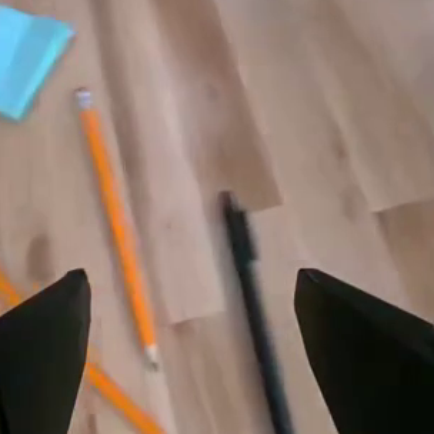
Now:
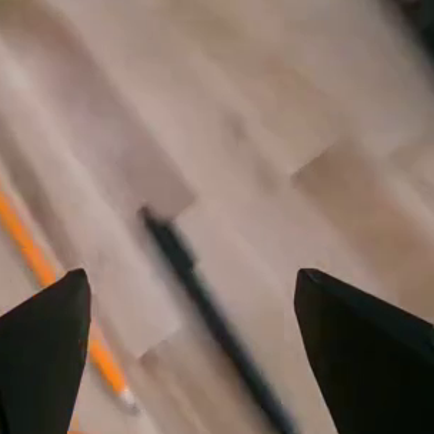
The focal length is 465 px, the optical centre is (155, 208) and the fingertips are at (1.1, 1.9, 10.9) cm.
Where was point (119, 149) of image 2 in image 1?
[220, 128]
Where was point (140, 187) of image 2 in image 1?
[228, 172]
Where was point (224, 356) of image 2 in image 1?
[252, 349]
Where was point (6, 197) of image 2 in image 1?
[103, 138]
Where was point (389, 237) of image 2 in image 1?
out of view
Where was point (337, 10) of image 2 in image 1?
out of view
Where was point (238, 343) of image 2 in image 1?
[269, 344]
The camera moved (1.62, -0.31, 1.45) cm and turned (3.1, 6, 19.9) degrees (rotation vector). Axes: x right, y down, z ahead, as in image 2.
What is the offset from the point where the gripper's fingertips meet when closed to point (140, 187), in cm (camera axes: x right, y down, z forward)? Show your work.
Match in image 1: (228, 172)
Lens distortion: small
Corrected for the turn = (228, 172) rotated by (-3.1, -6, -19.9) degrees = (167, 183)
Shift in x = 167 - 140 = 27 px
Pixels from centre = 167 - 155 = 12 px
Depth = (focal length * move right - pixels from centre * move ahead) / shift = (465 * 1.62 - 12 * 1.45) / 27 = (753.3 - 17.4) / 27 = 735.9 / 27 = 27.3 cm
Right of the camera = (x - centre x) * depth / focal length = (140 - 155) * 27.3 / 465 = -0.9 cm
Down from the camera = (y - centre y) * depth / focal length = (187 - 208) * 27.3 / 465 = -1.2 cm
From the fingertips = (right, down, depth) - fingertips = (-0.9, -1.2, 27.3) - (1.1, 1.9, 10.9) = (-2.0, -3.1, 16.4) cm
Between the fingers? no
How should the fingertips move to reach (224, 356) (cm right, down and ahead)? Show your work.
Match in image 1: (252, 349)
Lens distortion: small
Corrected for the turn = (252, 349) rotated by (-3.1, -6, -19.9) degrees = (250, 340)
Shift in x = 250 - 224 = 26 px
Pixels from centre = 250 - 155 = 95 px
Depth = (focal length * move right - pixels from centre * move ahead) / shift = (465 * 1.62 - 95 * 1.45) / 26 = (753.3 - 137.75) / 26 = 615.55 / 26 = 23.7 cm
Right of the camera = (x - centre x) * depth / focal length = (224 - 155) * 23.7 / 465 = 3.5 cm
Down from the camera = (y - centre y) * depth / focal length = (356 - 208) * 23.7 / 465 = 7.5 cm
From the fingertips = (right, down, depth) - fingertips = (3.5, 7.5, 23.7) - (1.1, 1.9, 10.9) = (2.4, 5.6, 12.8) cm
Between the fingers? no
